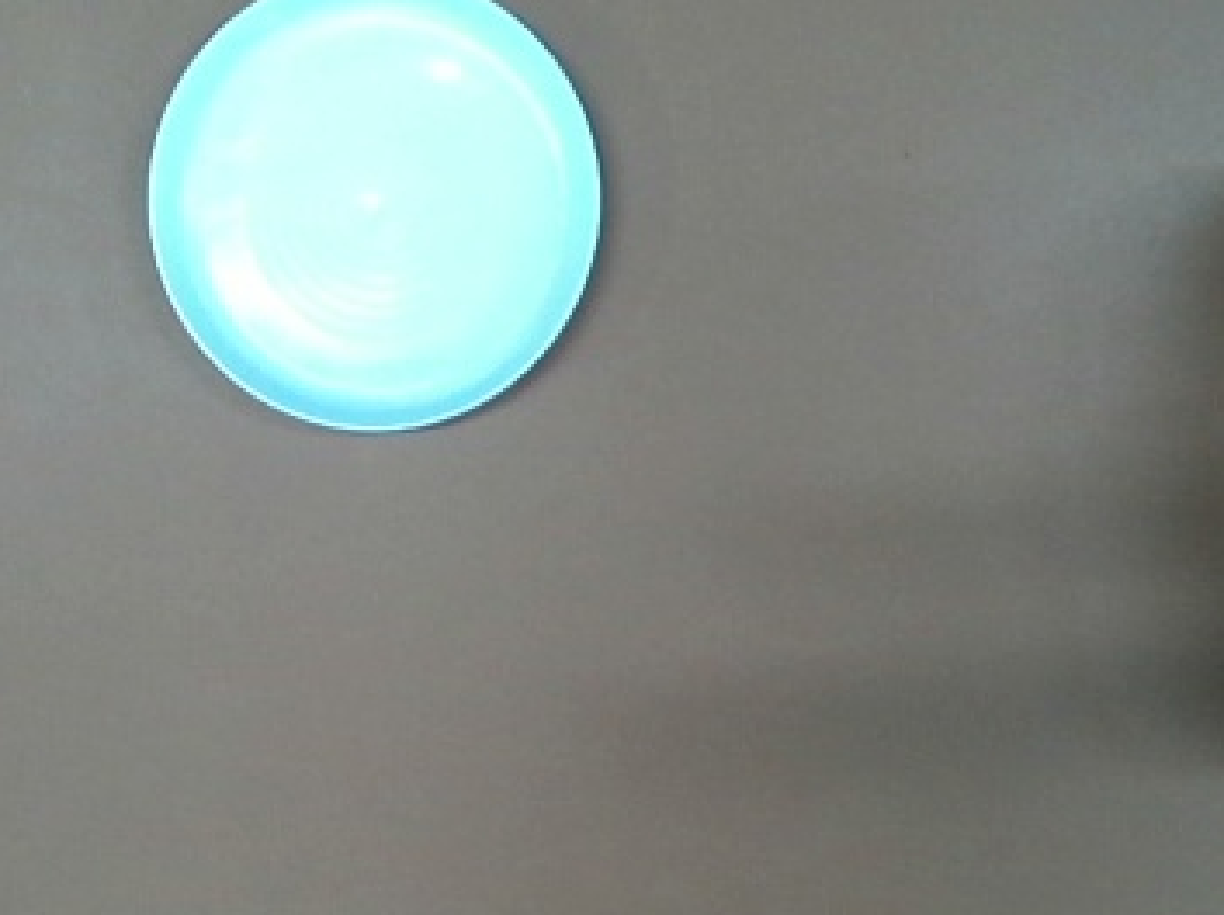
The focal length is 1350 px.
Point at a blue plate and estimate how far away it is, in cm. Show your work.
Position in the image: (376, 188)
Endpoints: (150, 201), (598, 201)
Size in the image = 598 − 150 = 448 px
Real size ≈ 18.6 cm
Depth = focal length × real size / size in the image = 1350 × 18.6 / 448 = 56.0 cm
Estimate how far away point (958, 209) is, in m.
0.560
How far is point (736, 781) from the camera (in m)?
0.589
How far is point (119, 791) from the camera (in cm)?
59.9
